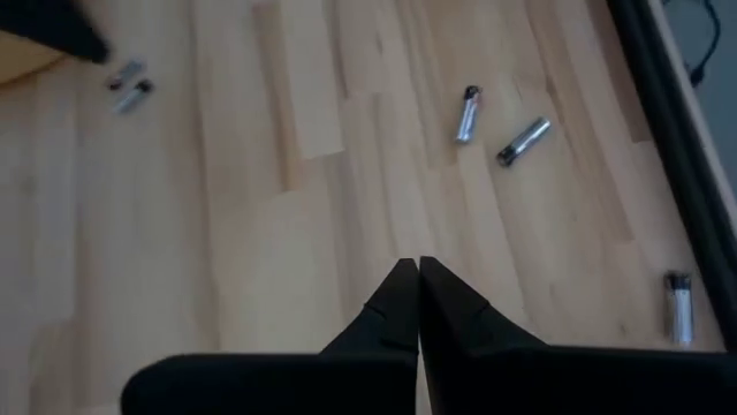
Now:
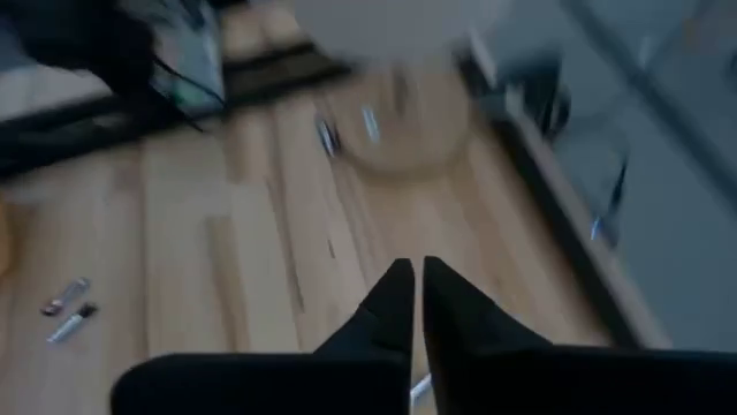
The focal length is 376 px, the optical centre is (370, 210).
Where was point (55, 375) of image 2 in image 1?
[122, 139]
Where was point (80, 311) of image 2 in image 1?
[139, 86]
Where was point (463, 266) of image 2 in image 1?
[517, 71]
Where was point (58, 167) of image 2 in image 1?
out of view
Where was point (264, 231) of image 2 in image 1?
[314, 23]
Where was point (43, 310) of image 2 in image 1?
[106, 84]
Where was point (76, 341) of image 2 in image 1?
[137, 113]
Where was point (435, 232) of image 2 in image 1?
[494, 35]
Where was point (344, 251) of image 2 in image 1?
[395, 48]
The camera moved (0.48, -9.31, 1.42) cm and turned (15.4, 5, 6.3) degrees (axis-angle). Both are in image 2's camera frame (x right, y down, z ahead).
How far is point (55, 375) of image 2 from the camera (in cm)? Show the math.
In image 1: (122, 139)
Lens distortion: small
Corrected for the turn = (122, 139) rotated by (-15.4, -5, -6.3) degrees = (72, 271)
Parallax in y = 271 − 375 = -104 px
Pixels from centre = 271 − 210 = 61 px
Depth = (focal length × move down − pixels from centre × move ahead) ÷ parallax = (376 × (-9.31) − 61 × 1.42) ÷ (-104) = (-3500.56 − 86.62) ÷ (-104) = -3587.18 ÷ (-104) = 34.5 cm
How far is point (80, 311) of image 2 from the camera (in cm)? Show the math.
In image 1: (139, 86)
Lens distortion: small
Corrected for the turn = (139, 86) rotated by (-15.4, -5, -6.3) degrees = (95, 215)
Parallax in y = 215 − 311 = -96 px
Pixels from centre = 215 − 210 = 5 px
Depth = (focal length × move down − pixels from centre × move ahead) ÷ parallax = (376 × (-9.31) − 5 × 1.42) ÷ (-96) = (-3500.56 − 7.1) ÷ (-96) = -3507.66 ÷ (-96) = 36.5 cm
